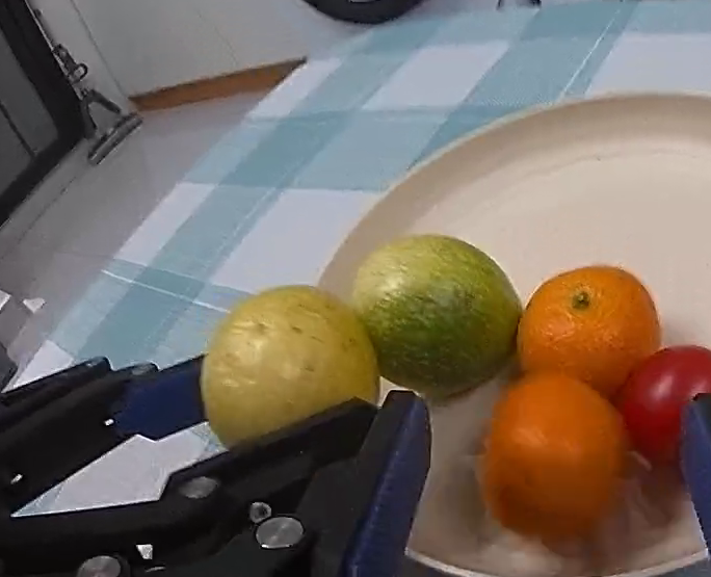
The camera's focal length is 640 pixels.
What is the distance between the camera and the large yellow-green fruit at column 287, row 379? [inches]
Estimated at 6.2 inches.

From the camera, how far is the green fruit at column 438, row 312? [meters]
About 0.175 meters from the camera.

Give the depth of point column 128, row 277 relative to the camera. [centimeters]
About 39.0 centimeters.

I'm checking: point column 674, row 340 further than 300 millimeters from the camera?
no

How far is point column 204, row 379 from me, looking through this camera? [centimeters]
Around 16.8 centimeters.

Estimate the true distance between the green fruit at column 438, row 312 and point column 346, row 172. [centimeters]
That's roughly 18.7 centimeters.

